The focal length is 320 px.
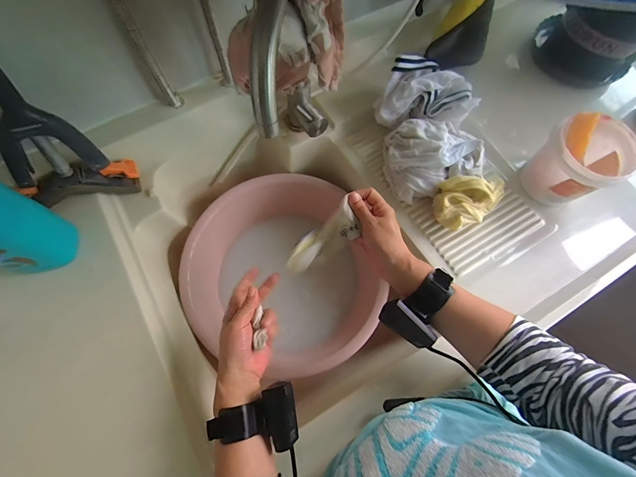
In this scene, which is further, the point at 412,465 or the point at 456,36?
the point at 456,36

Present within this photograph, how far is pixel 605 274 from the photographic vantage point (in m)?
1.164

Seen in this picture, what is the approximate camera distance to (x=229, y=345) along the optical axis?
0.394 meters

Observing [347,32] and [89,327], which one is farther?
[347,32]

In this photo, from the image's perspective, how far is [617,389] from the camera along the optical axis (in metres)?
0.281

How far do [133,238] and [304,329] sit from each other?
35.1cm

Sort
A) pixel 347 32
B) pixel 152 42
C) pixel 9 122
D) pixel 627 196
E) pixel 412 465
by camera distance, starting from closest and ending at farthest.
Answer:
1. pixel 412 465
2. pixel 9 122
3. pixel 152 42
4. pixel 347 32
5. pixel 627 196

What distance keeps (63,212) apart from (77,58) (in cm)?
22.3

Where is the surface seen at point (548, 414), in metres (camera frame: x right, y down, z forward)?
(0.236, 0.180, 0.325)

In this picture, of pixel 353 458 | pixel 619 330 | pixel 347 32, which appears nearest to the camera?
pixel 353 458

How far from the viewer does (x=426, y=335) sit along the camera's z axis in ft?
1.286

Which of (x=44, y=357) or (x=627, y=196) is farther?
(x=627, y=196)

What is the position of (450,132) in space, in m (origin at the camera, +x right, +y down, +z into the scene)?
(0.225, -0.180, 0.538)

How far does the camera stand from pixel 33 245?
0.414m

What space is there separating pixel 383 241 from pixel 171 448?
1.264 ft

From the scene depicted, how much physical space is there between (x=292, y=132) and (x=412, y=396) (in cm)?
48.0

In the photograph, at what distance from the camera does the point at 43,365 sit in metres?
0.436

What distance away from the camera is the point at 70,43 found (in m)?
0.437

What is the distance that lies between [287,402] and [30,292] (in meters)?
0.407

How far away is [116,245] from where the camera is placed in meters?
0.494

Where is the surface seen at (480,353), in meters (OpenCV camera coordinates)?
(0.191, 0.135, 0.372)

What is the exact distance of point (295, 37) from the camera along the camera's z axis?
336 mm

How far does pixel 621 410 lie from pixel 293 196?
53.8cm
